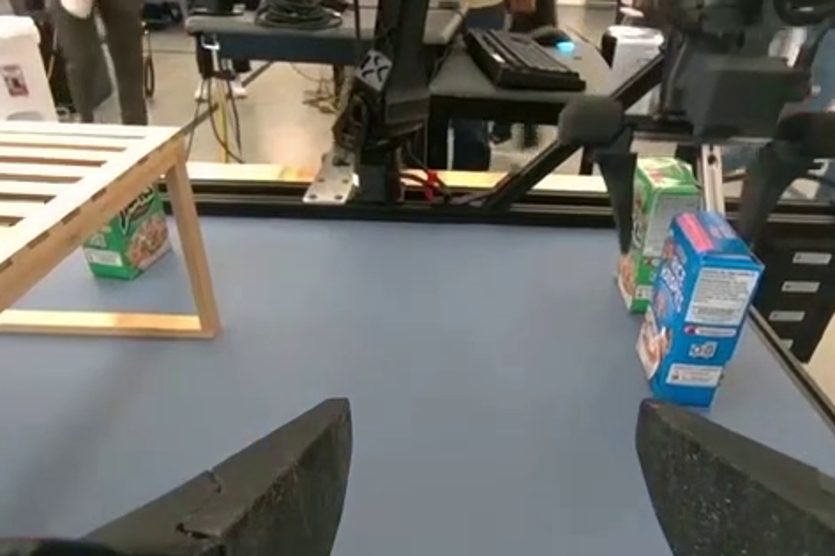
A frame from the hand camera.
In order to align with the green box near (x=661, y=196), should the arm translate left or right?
Right.
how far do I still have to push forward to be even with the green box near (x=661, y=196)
Approx. 37.3 centimetres.
